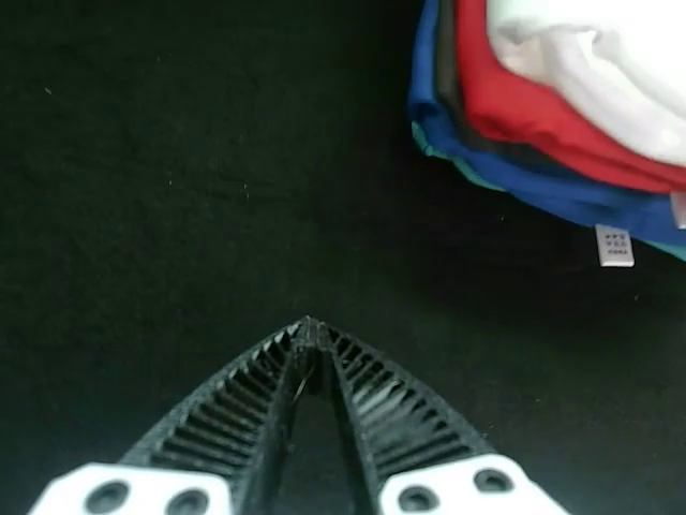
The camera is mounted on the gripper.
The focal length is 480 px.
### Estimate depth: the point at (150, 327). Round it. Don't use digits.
Seventeen centimetres

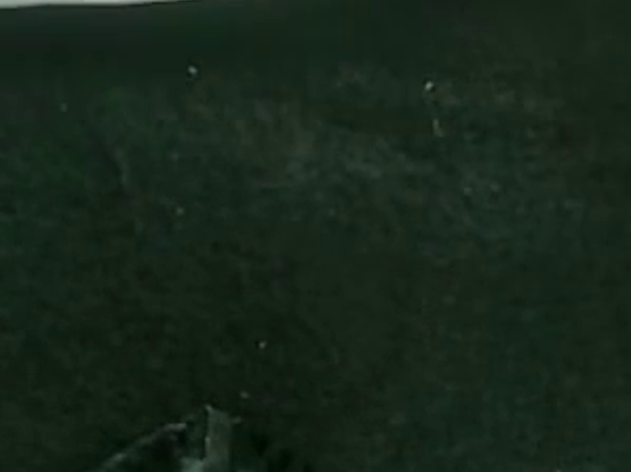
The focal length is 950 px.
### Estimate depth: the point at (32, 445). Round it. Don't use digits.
Thirteen centimetres

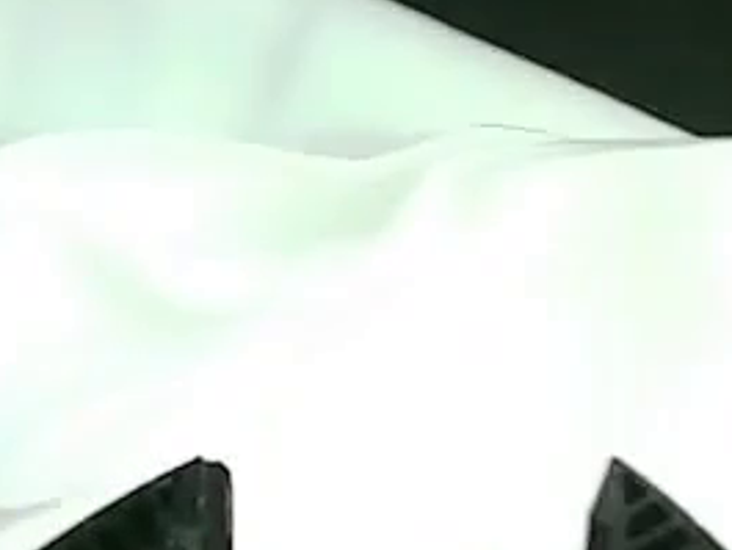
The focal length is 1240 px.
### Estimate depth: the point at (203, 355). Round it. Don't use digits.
Eighteen centimetres

